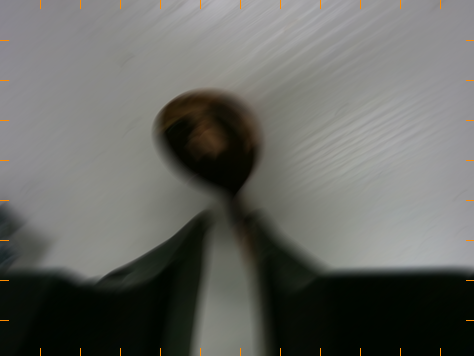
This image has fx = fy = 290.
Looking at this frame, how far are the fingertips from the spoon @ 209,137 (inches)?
About 1.7 inches

